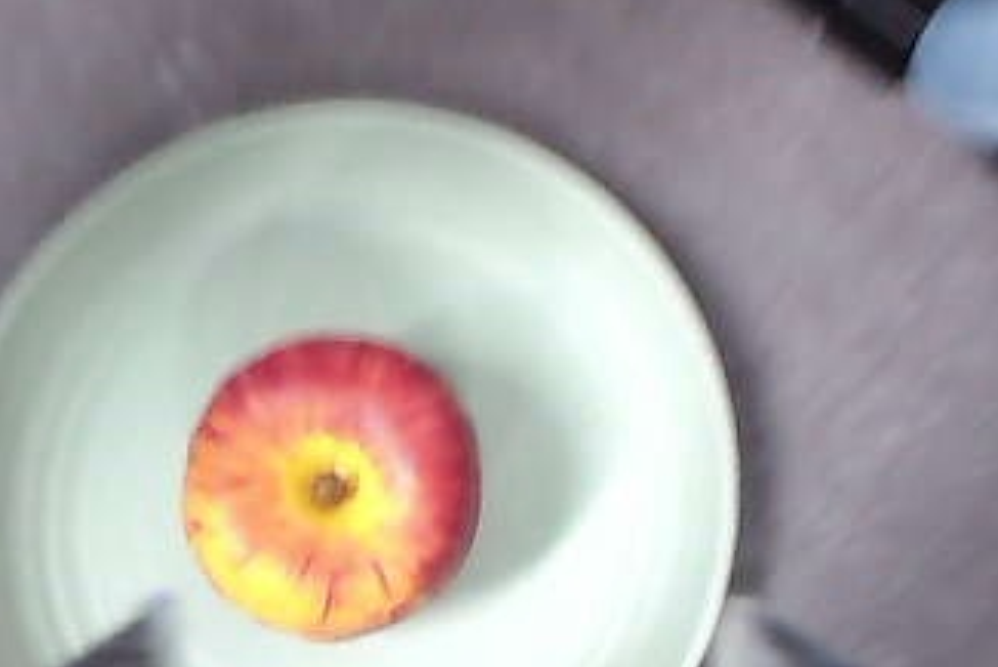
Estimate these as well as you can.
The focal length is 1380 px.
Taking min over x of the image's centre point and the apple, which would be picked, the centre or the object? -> The object
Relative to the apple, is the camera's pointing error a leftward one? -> No
